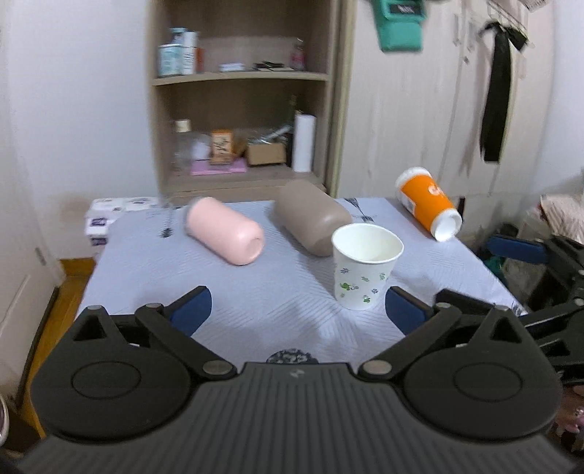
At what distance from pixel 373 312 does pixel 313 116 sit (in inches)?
25.54

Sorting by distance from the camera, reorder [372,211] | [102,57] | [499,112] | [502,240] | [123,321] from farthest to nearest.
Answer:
[102,57] → [499,112] → [372,211] → [502,240] → [123,321]

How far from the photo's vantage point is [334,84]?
657mm

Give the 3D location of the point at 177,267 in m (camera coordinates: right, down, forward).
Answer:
(-0.152, 0.054, 0.330)

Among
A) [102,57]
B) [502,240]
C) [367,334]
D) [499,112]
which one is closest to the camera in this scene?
[502,240]

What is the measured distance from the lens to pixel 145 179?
1008 mm

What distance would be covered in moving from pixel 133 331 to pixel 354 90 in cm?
69.5

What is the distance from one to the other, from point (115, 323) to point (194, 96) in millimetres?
930

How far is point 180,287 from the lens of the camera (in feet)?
0.988

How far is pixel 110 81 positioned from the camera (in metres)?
0.756

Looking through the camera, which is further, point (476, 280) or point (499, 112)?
point (499, 112)

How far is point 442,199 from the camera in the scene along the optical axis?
0.423m

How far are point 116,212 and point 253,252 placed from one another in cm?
71.0

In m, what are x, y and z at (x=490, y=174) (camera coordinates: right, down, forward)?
(0.798, -0.213, 0.892)

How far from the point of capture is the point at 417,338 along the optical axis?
0.226ft

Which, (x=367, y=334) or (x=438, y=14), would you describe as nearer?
(x=367, y=334)

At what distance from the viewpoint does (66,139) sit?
805 mm

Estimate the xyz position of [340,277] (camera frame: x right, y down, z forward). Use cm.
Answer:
(4.7, 5.2, 27.7)

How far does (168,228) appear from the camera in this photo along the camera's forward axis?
0.402 metres

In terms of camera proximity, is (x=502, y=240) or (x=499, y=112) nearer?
(x=502, y=240)

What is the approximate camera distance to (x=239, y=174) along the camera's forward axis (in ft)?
2.633

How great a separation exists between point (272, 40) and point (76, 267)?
1.435 m

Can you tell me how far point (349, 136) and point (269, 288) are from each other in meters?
0.517
